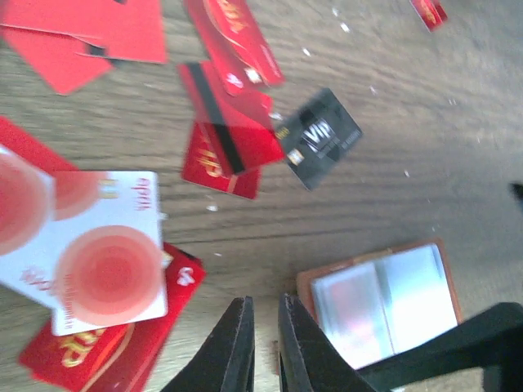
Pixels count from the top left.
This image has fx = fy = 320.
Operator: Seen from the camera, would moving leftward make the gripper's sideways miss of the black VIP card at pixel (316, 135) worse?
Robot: yes
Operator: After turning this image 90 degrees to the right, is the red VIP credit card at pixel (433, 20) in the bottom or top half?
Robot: bottom
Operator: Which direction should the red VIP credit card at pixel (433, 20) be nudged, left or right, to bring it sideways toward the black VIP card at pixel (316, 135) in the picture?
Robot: left
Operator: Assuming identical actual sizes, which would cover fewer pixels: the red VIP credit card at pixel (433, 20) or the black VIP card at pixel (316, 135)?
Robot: the red VIP credit card
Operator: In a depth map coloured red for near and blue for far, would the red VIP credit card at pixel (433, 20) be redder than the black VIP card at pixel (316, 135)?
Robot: no
